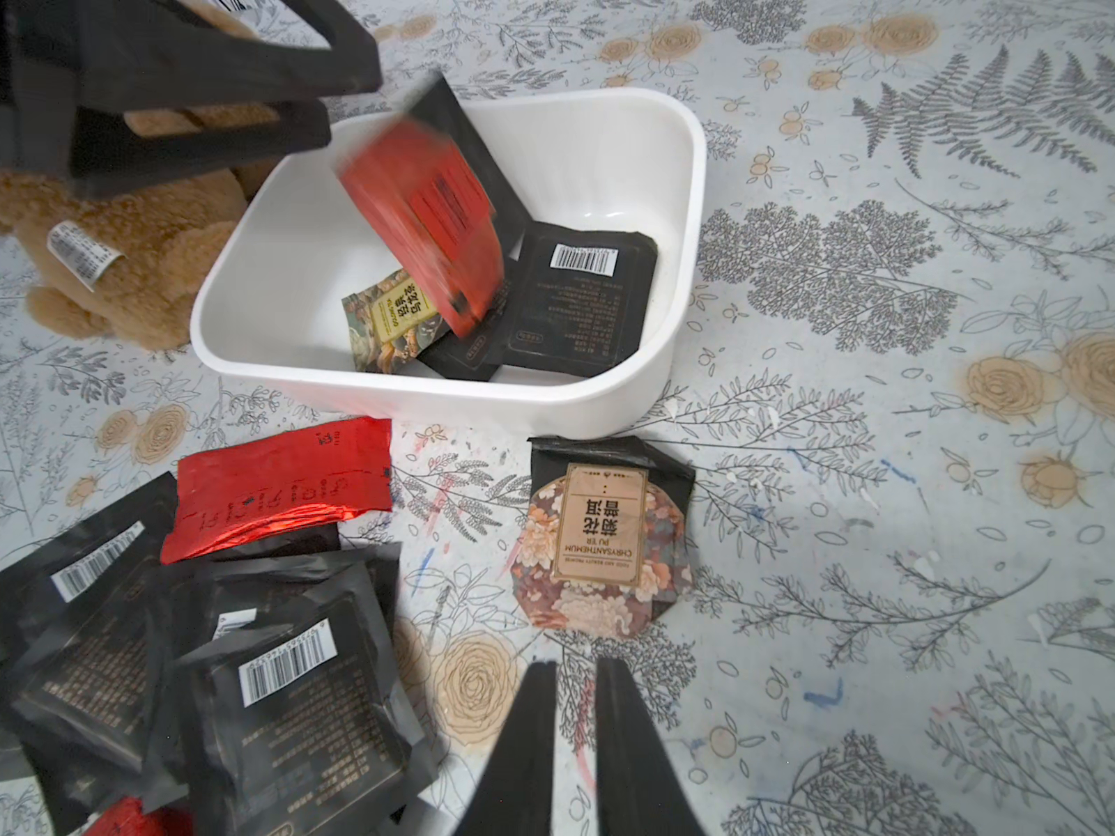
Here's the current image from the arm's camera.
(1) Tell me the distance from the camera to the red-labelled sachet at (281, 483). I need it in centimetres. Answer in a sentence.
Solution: The distance from the camera to the red-labelled sachet at (281, 483) comes out to 22.4 centimeters.
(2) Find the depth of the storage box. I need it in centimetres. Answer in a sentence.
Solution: Along the camera's viewing axis, the storage box is 25.3 centimeters out.
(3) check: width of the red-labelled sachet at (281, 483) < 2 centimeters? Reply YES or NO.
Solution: NO
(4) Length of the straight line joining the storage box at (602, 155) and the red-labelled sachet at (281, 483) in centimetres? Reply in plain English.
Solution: Straight-line distance, the storage box at (602, 155) to the red-labelled sachet at (281, 483): 22.6 centimeters.
